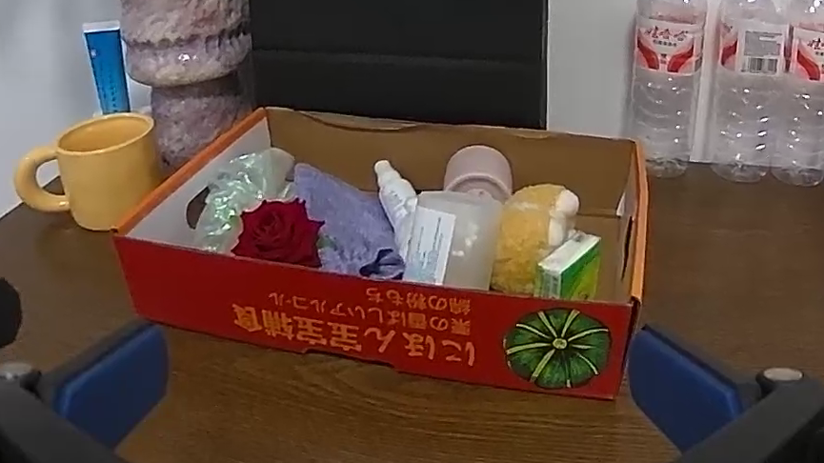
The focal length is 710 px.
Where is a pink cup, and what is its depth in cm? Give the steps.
Location: (478, 170)
Edge pixels: (446, 164), (511, 175)
Apparent span = sqrt((511 - 446)^2 + (175 - 164)^2) = 66 px
Actual span ≈ 5.3 cm
Distance from the camera = focal length * actual span / apparent span = 710 * 5.3 / 66 = 57.0 cm
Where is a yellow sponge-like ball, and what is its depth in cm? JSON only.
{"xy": [531, 227], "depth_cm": 46.1}
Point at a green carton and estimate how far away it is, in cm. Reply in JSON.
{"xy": [571, 270], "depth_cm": 39.9}
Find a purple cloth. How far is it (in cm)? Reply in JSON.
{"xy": [345, 217], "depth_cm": 51.8}
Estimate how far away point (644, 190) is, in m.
0.468
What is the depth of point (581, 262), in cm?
40.6
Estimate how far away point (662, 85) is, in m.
0.612
